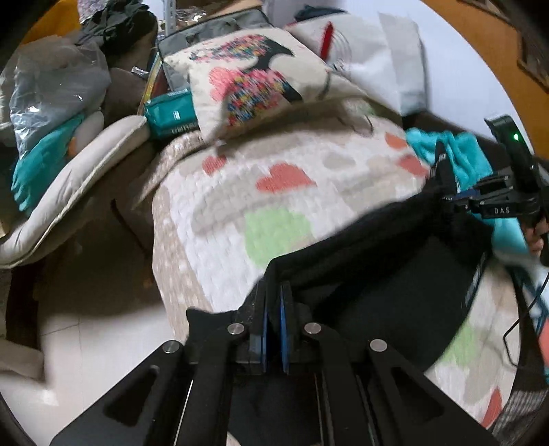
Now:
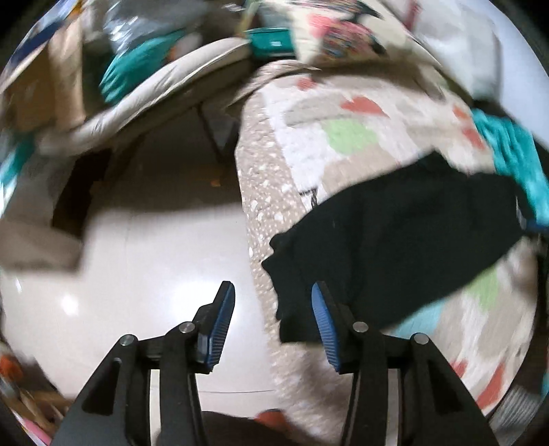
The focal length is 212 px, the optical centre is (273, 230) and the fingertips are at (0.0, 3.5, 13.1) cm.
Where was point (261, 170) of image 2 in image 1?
[181, 302]
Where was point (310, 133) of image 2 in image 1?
[225, 242]
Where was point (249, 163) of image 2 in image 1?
[167, 290]
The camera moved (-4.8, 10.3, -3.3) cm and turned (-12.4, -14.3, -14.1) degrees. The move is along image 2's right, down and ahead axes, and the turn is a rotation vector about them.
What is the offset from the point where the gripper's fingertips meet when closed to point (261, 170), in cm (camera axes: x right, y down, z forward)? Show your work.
In image 1: (181, 302)
Lens distortion: too large to triangulate
Depth ≈ 30.8 cm
Right of the camera ≈ -1.7 cm
Down from the camera ≈ -9.0 cm
Offset = (right, down, depth) - fingertips = (-1.7, -9.0, 30.8) - (0.0, 3.5, 13.1) = (-1.7, -12.5, 17.7) cm
Between the fingers? no
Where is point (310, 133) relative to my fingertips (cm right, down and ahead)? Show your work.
In image 1: (225, 242)
Lens distortion: too large to triangulate
Depth ≈ 30.3 cm
Right of the camera ≈ 5.8 cm
Down from the camera ≈ -15.2 cm
Offset = (right, down, depth) - fingertips = (5.8, -15.2, 30.3) - (0.0, 3.5, 13.1) = (5.8, -18.7, 17.2) cm
Between the fingers? no
